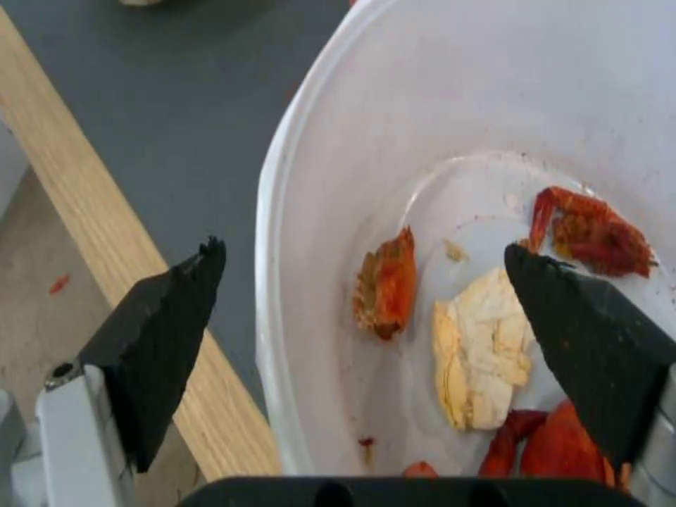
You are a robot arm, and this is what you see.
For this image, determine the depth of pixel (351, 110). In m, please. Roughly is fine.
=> I'd estimate 0.16 m.
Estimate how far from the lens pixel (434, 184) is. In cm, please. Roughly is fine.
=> About 22 cm from the camera.
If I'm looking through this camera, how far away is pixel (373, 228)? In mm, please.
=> I'd say 203 mm.
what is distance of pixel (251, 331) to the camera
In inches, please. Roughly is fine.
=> About 8 in from the camera.
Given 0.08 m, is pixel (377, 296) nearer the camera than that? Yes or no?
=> no
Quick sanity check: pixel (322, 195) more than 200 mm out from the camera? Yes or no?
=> no
